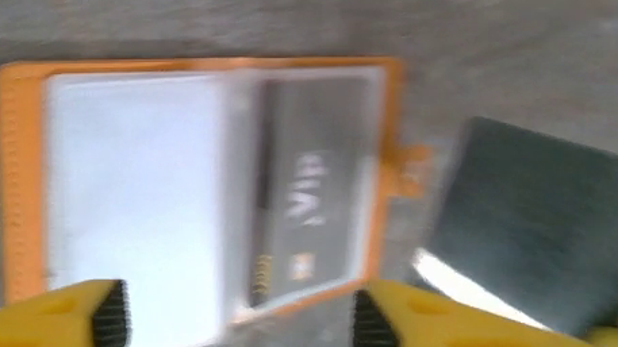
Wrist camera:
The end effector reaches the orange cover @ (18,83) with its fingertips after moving sixty-two millimetres to the left, fourteen millimetres up and sixty-five millimetres forward.
